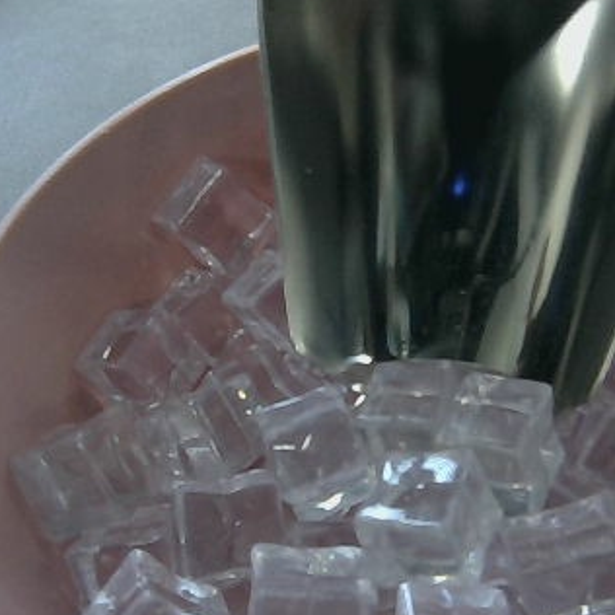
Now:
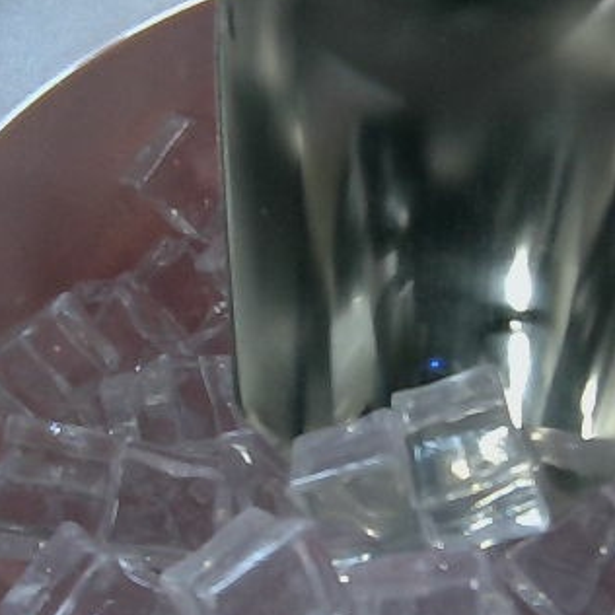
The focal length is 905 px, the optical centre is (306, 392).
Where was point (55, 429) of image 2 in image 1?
moved
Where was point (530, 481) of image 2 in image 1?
moved
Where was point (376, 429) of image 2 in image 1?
moved
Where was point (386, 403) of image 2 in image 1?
moved
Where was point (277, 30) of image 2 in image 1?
moved
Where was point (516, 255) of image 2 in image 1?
moved
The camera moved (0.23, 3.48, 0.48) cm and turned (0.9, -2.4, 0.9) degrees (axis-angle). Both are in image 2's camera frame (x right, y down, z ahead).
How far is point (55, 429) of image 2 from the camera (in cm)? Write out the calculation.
Same point in image 1: it moved, so can't triangulate
Depth by eye ~ 19.7 cm
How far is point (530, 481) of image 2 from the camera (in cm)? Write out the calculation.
Same point in image 1: it moved, so can't triangulate
Depth by eye ~ 15.1 cm
